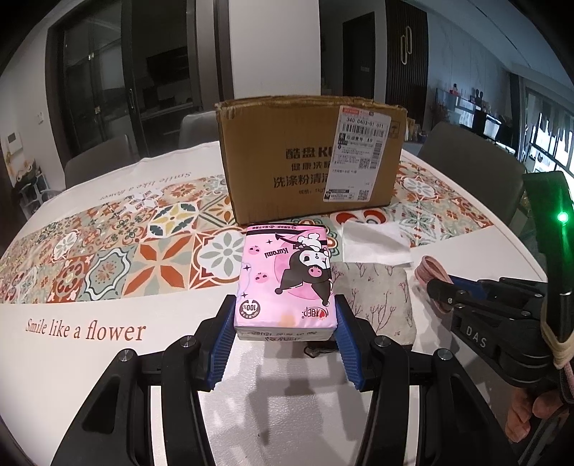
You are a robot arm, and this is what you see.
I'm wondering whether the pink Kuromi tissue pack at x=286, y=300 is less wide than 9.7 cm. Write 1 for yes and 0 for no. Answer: 1
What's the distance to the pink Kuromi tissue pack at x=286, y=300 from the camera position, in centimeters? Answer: 10.7 cm.
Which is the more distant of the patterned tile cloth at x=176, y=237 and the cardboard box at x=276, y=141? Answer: The patterned tile cloth.
